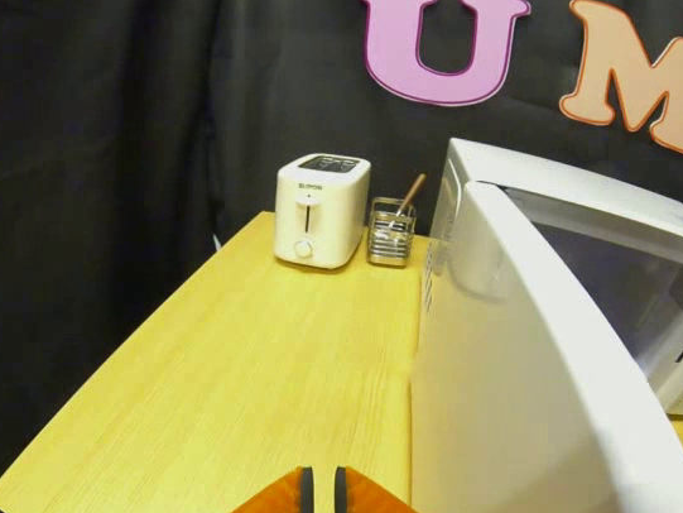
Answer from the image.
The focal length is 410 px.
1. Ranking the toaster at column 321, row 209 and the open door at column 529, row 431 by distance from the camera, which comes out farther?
My answer is the toaster.
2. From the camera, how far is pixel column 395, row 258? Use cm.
68.2 cm.
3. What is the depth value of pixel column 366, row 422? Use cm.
About 35.7 cm from the camera.
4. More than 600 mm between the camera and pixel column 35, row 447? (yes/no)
No.
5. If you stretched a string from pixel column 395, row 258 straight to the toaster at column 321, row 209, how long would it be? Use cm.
Just about 17.0 cm.
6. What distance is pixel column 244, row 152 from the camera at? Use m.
0.827 m, roughly.
